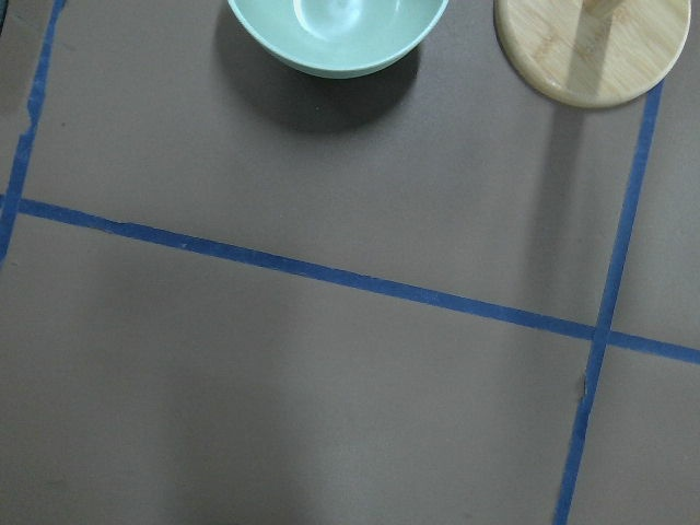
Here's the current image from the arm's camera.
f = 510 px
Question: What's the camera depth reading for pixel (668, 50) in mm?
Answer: Looks like 341 millimetres.

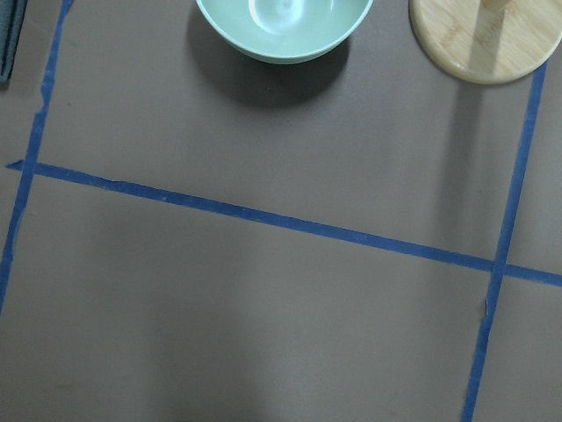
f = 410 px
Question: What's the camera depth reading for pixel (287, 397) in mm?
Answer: Looks like 339 millimetres.

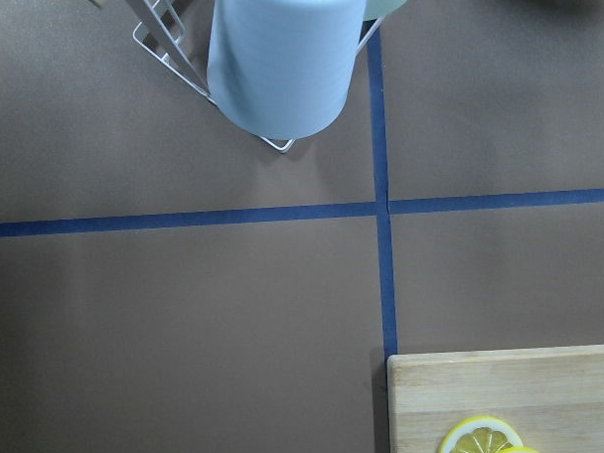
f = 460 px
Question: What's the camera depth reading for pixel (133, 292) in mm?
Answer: Looks like 331 millimetres.

